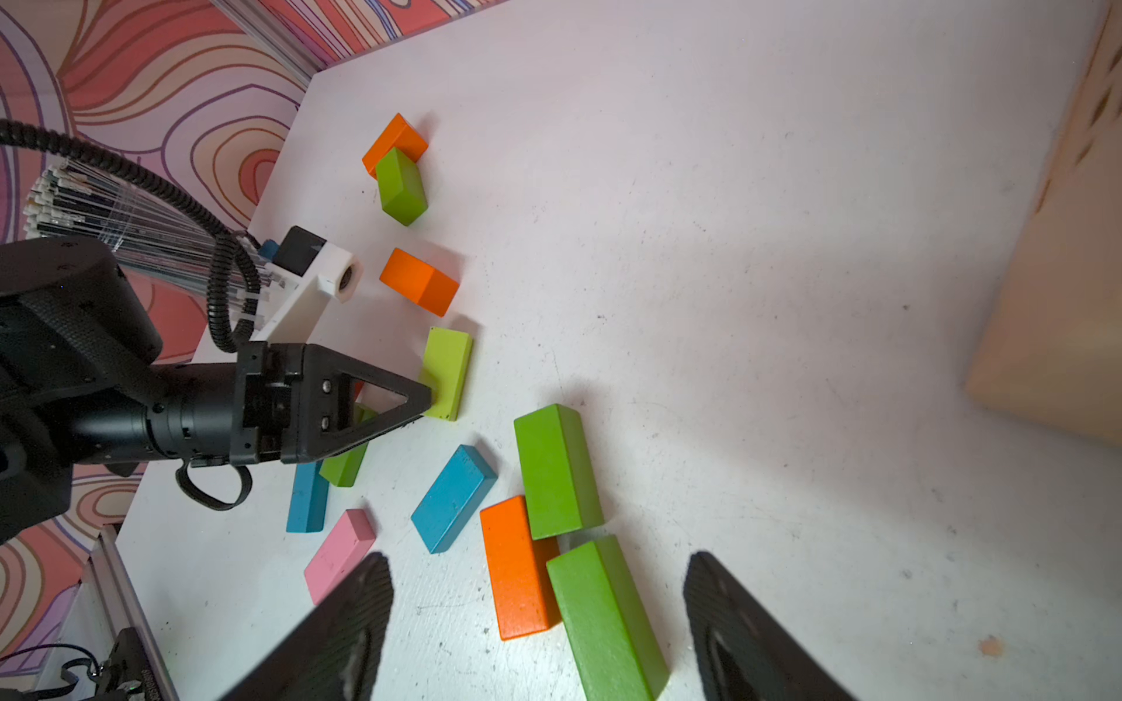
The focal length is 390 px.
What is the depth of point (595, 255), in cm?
26.3
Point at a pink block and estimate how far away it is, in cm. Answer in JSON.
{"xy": [348, 541], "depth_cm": 28.7}
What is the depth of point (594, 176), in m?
0.283
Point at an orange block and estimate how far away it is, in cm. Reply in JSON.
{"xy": [527, 611], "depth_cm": 19.3}
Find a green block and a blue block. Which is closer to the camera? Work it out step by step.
Green block: pixel (563, 498), depth ~ 19.8 cm
Blue block: pixel (465, 480), depth ~ 25.2 cm
Comparison: 19.8 < 25.2
Answer: green block
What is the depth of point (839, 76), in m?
0.215
